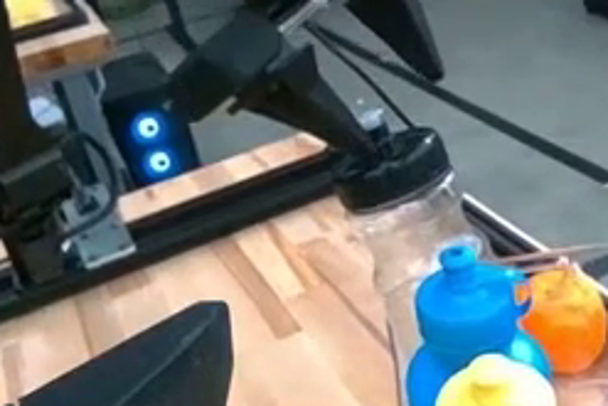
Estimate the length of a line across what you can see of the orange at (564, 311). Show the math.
True span ≈ 7.8 cm
Edges: (536, 271), (599, 360)
Span in pixels = √((599 − 536)² + (360 − 271)²) = 109 px
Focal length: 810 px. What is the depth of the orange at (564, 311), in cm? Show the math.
Distance = focal length × true span / span in pixels = 810 × 7.8 / 109 = 58.0 cm
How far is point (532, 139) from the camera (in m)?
2.95
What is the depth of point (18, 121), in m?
0.68
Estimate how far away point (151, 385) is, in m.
0.08
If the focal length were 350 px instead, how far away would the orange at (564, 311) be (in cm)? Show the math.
Distance = focal length × true span / span in pixels = 350 × 7.8 / 109 = 25.0 cm
